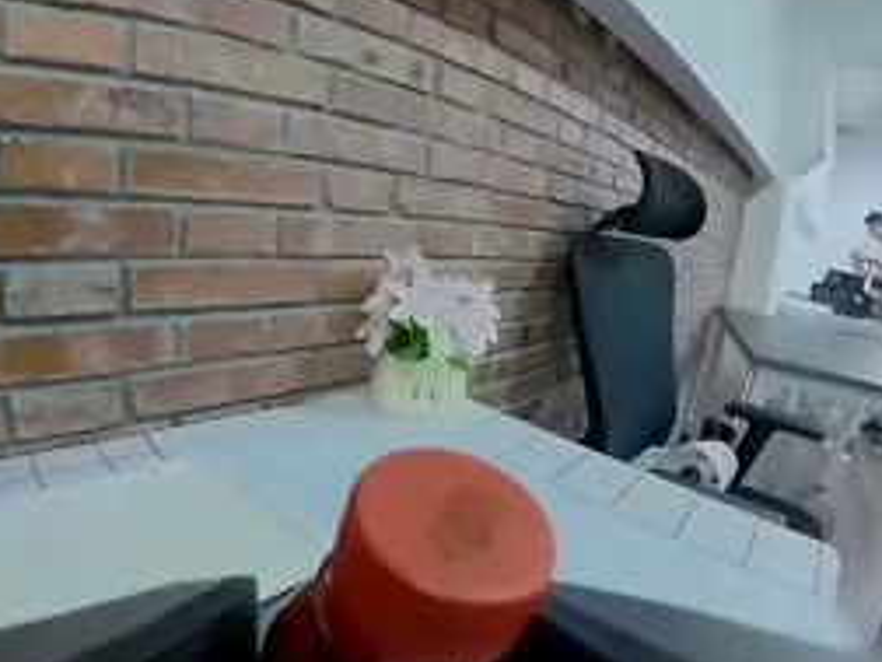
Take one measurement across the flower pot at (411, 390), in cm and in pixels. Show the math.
Physical span ≈ 11.6 cm
Edge pixels: (372, 385), (463, 385)
Span in the image = 463 - 372 = 91 px
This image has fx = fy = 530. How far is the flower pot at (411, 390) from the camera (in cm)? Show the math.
Distance from the camera = focal length · physical span / span in the image = 530 · 11.6 / 91 = 67.6 cm
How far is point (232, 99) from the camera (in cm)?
53.3
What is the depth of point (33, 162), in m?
0.419
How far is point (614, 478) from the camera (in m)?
0.544
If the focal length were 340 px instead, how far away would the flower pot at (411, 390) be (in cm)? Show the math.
Distance from the camera = focal length · physical span / span in the image = 340 · 11.6 / 91 = 43.3 cm
